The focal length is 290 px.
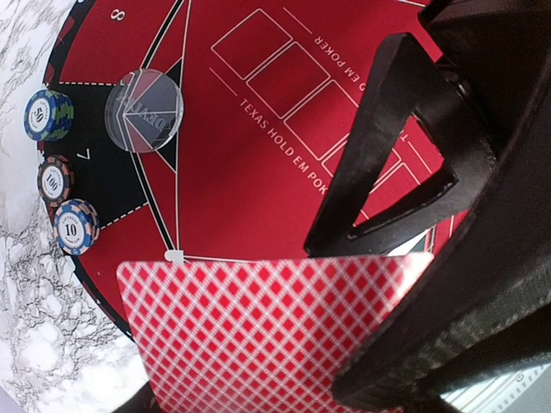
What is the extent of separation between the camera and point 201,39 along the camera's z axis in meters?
0.175

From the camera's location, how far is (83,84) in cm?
18.0

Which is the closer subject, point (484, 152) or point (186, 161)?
point (484, 152)

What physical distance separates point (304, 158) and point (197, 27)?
0.403 ft

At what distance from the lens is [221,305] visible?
52 mm

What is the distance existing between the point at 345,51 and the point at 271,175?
0.101m

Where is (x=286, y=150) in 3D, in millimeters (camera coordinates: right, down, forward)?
(4, -41, 188)

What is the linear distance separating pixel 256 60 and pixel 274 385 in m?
0.186

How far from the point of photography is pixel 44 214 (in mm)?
201

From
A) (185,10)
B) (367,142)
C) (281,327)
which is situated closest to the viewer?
(281,327)

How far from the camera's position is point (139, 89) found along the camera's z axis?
176 mm

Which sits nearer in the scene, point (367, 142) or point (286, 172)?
point (367, 142)

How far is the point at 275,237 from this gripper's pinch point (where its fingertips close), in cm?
11.2

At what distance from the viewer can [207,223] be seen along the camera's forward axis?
19.8 cm

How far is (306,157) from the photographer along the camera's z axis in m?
0.189

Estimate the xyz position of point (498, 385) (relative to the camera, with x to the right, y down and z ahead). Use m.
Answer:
(0.257, 0.205, 0.233)

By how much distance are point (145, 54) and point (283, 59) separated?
102mm

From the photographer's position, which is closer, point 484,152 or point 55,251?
point 484,152

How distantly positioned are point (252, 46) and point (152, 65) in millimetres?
74

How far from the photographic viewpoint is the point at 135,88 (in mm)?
175

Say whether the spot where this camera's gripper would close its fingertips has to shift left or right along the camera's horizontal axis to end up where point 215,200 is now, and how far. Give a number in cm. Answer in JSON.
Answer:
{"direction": "left", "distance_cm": 4.5}

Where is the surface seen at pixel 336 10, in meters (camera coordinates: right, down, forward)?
(0.039, -0.143, 0.170)

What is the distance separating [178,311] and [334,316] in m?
0.030

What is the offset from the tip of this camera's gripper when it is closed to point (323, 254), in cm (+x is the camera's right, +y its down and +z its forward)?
(1.3, -3.9, 0.5)

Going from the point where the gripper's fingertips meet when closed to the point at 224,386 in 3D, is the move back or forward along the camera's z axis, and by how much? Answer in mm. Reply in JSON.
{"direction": "back", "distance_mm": 36}

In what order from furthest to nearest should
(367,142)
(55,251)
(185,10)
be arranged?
(55,251)
(185,10)
(367,142)

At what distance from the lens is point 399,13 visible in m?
0.168
